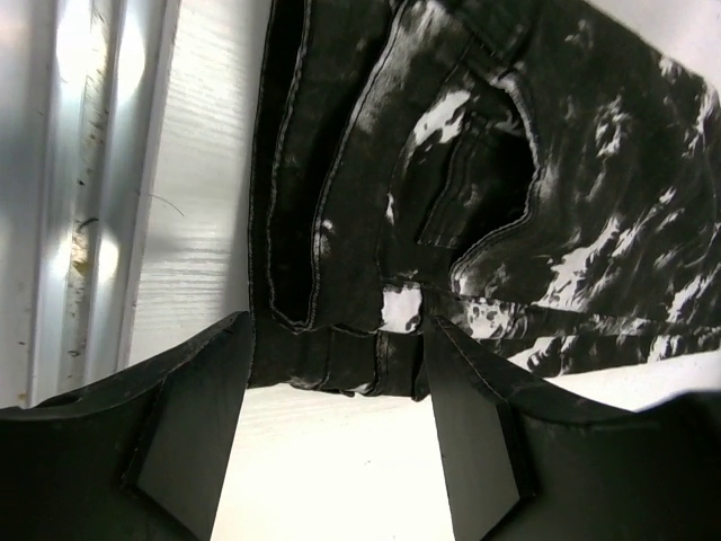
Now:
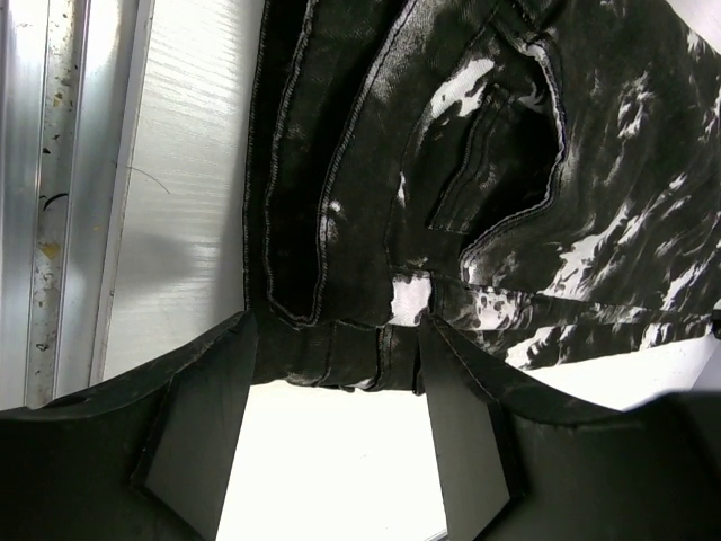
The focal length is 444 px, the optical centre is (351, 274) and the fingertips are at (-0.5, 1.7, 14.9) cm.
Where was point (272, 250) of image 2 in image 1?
[273, 264]
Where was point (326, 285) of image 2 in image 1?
[319, 293]
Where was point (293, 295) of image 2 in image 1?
[292, 304]
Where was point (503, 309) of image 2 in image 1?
[495, 319]
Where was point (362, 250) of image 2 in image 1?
[352, 263]
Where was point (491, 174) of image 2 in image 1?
[474, 192]
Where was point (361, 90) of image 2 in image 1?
[347, 124]
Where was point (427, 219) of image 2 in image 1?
[416, 235]
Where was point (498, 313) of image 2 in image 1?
[491, 323]
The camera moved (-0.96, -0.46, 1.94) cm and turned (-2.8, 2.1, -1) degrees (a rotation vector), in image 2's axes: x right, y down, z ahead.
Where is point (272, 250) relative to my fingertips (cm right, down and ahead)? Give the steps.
Match in image 1: (273, 264)
Lens distortion: small
Without the rotation = (273, 264) rotated by (2.8, -2.1, 1) degrees = (256, 241)
Disparity in x = 256 - 272 = -16 px
Pixels from centre = 256 - 351 = -95 px
Depth = (focal length · move right - pixels from centre · move ahead) / disparity = (444 · (-0.96) - (-95) · 1.94) / (-16) = (-426.24 - (-184.3)) / (-16) = -241.94 / (-16) = 15.1 cm
Right of the camera = (x - centre x) · depth / focal length = (272 - 351) · 15.1 / 444 = -2.7 cm
Down from the camera = (y - centre y) · depth / focal length = (250 - 274) · 15.1 / 444 = -0.8 cm
Offset = (right, down, depth) - fingertips = (-2.7, -0.8, 15.1) - (-0.5, 1.7, 14.9) = (-2.2, -2.5, 0.2) cm
Between the fingers? no
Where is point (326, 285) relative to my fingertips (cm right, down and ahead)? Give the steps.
Match in image 1: (319, 293)
Lens distortion: small
Without the rotation = (319, 293) rotated by (2.8, -2.1, 1) degrees = (302, 271)
Disparity in x = 302 - 326 = -24 px
Pixels from centre = 302 - 351 = -49 px
Depth = (focal length · move right - pixels from centre · move ahead) / disparity = (444 · (-0.96) - (-49) · 1.94) / (-24) = (-426.24 - (-95.06)) / (-24) = -331.18 / (-24) = 13.8 cm
Right of the camera = (x - centre x) · depth / focal length = (326 - 351) · 13.8 / 444 = -0.8 cm
Down from the camera = (y - centre y) · depth / focal length = (285 - 274) · 13.8 / 444 = 0.3 cm
Offset = (right, down, depth) - fingertips = (-0.8, 0.3, 13.8) - (-0.5, 1.7, 14.9) = (-0.3, -1.4, -1.1) cm
Between the fingers? maybe
